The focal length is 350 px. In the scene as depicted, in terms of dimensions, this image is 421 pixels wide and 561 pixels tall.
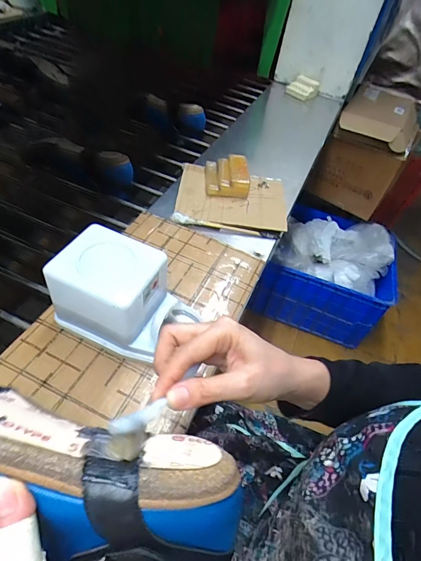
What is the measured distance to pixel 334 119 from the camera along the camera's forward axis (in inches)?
49.63

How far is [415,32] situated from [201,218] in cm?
202.3

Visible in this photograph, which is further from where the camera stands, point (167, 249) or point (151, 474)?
point (167, 249)

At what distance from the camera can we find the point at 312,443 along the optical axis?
0.462 meters

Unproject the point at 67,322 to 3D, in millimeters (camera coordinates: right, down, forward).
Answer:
(-179, 52, 436)

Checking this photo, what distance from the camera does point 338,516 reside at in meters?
0.199

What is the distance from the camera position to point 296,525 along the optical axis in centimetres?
20.3

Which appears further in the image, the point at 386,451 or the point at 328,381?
the point at 328,381

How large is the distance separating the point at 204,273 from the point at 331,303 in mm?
940

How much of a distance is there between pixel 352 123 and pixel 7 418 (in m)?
1.263

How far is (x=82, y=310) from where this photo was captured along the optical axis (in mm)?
398

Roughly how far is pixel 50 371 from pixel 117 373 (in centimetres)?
7.6

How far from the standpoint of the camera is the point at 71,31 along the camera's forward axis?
4.466 ft

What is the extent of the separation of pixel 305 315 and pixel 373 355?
338mm

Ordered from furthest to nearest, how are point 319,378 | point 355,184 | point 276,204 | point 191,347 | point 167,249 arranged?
point 355,184 > point 276,204 > point 167,249 > point 319,378 > point 191,347

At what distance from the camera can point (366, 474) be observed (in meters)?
0.198

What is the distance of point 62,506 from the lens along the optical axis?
0.178 metres

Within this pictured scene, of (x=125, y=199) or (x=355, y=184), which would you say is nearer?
(x=125, y=199)

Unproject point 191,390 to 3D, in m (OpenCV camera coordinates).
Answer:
(-0.013, 0.078, 0.245)

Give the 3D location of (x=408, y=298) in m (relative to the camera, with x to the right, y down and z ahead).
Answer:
(1.037, 0.093, 1.822)

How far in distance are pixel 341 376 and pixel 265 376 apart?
0.314 feet

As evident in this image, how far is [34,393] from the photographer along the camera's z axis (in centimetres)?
39.1

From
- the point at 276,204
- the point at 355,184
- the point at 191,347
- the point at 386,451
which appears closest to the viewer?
the point at 386,451
